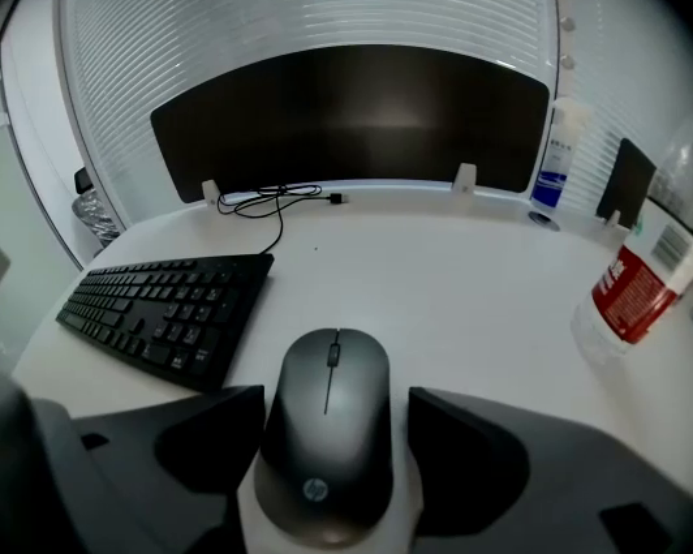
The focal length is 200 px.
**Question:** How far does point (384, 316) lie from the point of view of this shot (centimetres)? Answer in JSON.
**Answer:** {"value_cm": 14.6}

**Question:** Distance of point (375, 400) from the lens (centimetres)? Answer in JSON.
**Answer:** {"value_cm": 8.3}

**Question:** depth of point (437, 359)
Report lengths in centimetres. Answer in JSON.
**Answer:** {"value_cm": 11.8}

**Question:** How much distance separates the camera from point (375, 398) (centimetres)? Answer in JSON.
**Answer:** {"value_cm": 8.4}

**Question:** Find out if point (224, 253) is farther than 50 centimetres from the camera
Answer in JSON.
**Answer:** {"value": false}

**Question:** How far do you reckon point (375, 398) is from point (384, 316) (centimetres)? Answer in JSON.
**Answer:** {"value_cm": 7.0}

